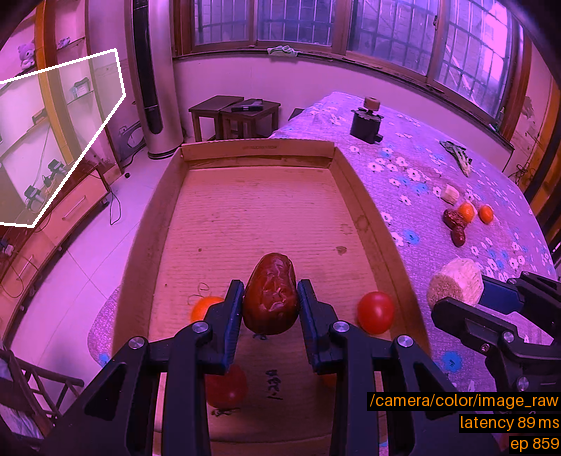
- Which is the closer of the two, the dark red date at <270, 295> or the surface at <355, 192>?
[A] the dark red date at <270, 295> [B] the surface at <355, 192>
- [A] the dark red date at <270, 295>
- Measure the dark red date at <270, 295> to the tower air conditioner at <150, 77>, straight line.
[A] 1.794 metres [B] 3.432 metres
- [A] 1.794 metres
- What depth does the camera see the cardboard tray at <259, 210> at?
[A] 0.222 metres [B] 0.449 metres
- [A] 0.222 metres
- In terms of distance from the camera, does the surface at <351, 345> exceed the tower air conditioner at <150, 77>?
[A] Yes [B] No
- [B] No
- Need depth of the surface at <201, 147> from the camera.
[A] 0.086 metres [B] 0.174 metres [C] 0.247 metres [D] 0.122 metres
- [C] 0.247 metres
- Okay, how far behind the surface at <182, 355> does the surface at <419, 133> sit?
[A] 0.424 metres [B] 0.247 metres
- [A] 0.424 metres
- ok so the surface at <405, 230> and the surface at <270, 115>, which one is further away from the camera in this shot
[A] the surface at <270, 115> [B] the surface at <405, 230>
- [A] the surface at <270, 115>
